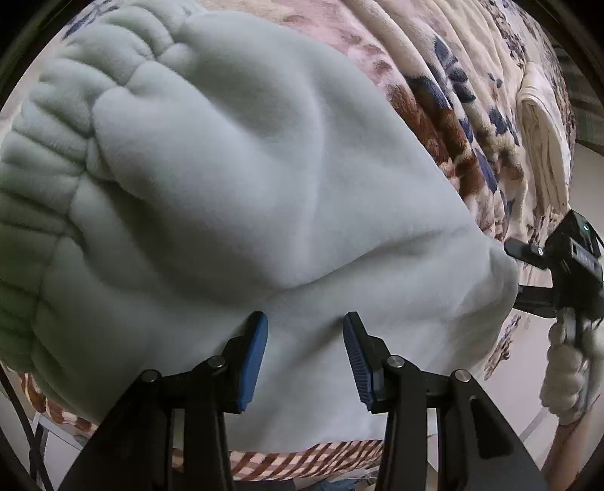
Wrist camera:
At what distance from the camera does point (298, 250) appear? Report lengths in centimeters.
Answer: 9.4
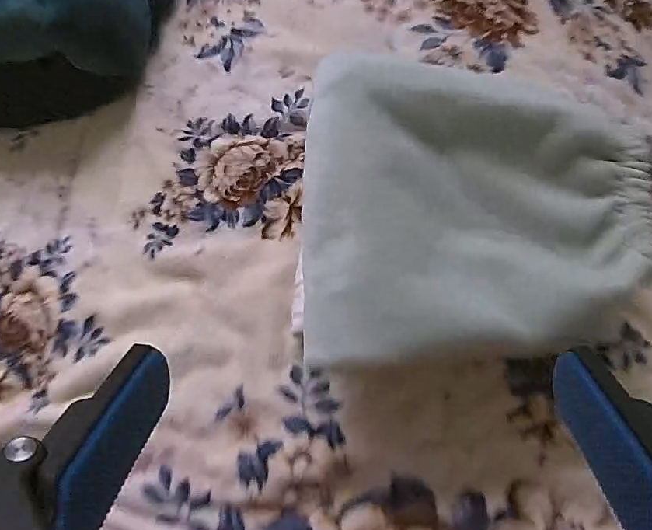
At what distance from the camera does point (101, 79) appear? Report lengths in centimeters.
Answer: 53.7
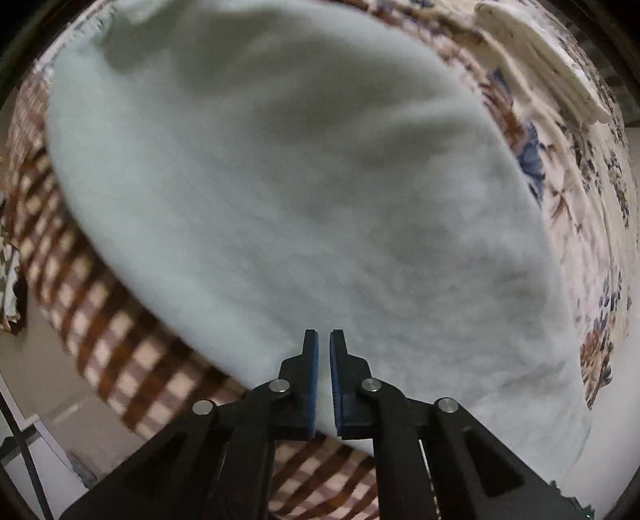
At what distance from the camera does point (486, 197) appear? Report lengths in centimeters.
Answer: 12.0
